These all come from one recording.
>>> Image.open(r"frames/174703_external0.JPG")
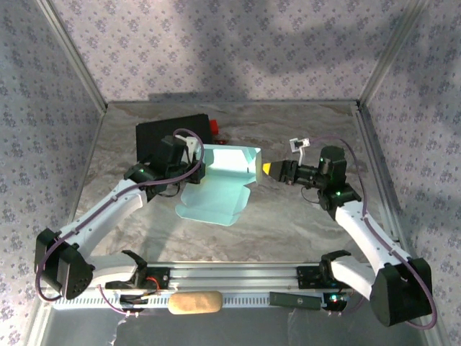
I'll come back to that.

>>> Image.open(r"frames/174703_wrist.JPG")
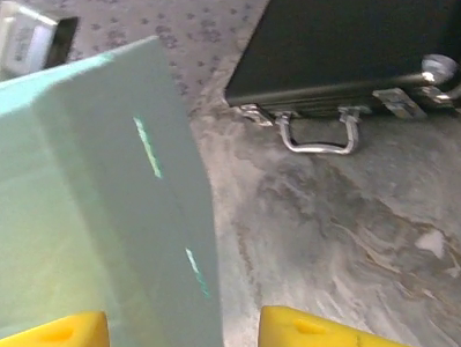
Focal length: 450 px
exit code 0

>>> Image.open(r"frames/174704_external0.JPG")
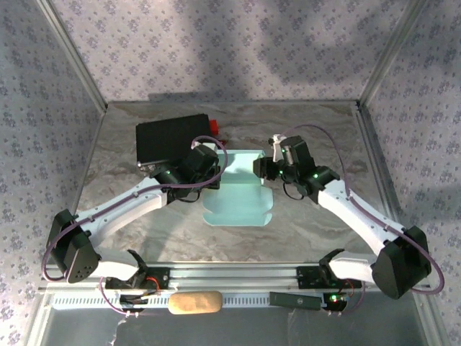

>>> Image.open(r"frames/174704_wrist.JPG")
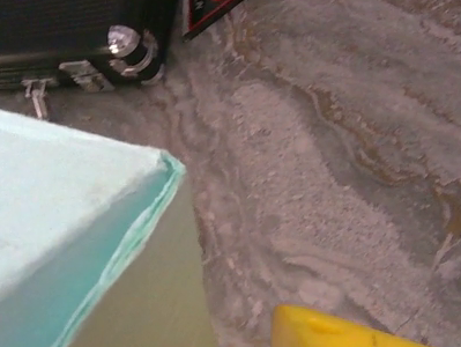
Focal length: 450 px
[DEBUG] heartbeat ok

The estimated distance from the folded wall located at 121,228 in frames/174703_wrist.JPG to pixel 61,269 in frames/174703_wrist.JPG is 0.7 inches.
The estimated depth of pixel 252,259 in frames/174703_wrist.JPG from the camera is 18.9 inches.
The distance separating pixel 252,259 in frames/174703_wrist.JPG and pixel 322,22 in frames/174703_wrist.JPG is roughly 10.1 inches.
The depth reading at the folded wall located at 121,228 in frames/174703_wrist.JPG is 4.3 inches.
